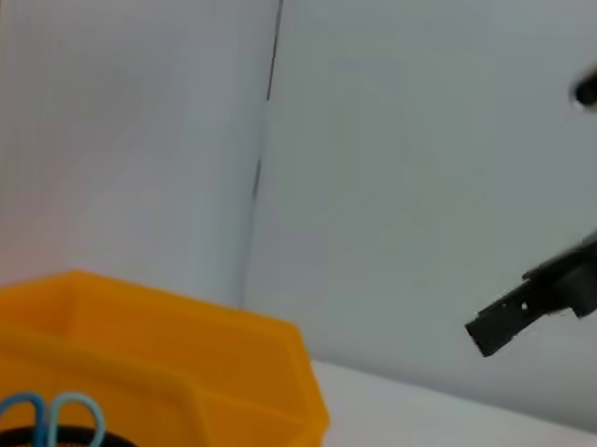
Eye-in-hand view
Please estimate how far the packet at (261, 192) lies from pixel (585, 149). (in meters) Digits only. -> Packet not visible
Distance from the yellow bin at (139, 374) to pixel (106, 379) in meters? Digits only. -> 0.023
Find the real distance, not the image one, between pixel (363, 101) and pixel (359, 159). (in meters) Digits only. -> 0.062
